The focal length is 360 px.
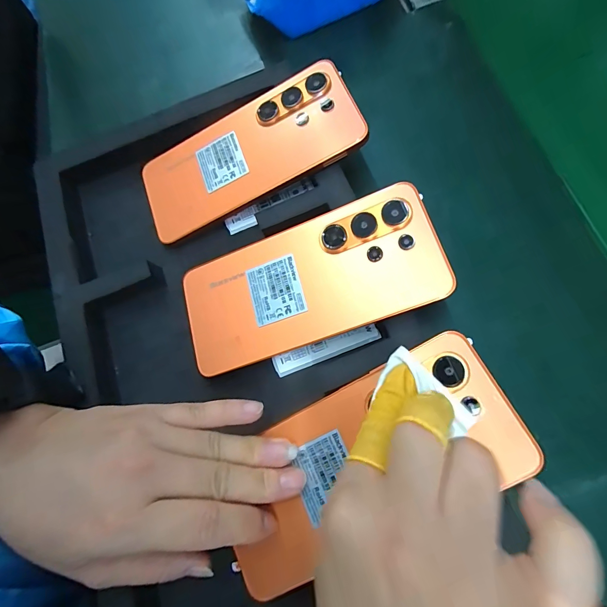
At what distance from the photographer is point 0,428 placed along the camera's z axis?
0.197 metres

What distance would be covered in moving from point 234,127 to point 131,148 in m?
0.088

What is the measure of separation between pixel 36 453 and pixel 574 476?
0.947 feet

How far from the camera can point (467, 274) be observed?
252mm

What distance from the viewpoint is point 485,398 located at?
0.600 ft

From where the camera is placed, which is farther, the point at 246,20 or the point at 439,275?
the point at 246,20

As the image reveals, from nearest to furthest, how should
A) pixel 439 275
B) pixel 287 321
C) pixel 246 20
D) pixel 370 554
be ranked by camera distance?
pixel 370 554, pixel 439 275, pixel 287 321, pixel 246 20

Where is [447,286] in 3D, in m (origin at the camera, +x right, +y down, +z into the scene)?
(0.081, -0.010, 0.198)

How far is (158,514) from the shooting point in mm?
171

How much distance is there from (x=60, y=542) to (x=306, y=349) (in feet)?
0.491

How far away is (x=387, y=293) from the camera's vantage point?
209 millimetres

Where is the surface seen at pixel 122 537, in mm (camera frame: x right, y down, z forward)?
(-78, 101, 166)

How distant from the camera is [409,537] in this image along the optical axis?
123mm

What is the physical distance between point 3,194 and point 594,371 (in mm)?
542

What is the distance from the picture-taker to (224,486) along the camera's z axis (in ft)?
0.626

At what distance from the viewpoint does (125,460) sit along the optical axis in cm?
17.6

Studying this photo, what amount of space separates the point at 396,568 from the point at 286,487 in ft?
0.289

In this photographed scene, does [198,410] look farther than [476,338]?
No

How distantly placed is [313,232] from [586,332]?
0.626 ft

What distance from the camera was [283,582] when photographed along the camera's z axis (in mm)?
203

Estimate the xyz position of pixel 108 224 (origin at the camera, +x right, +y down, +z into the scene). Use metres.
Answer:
(-0.155, -0.064, 0.287)

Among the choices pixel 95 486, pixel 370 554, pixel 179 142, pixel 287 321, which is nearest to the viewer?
pixel 370 554

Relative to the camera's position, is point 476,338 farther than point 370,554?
Yes
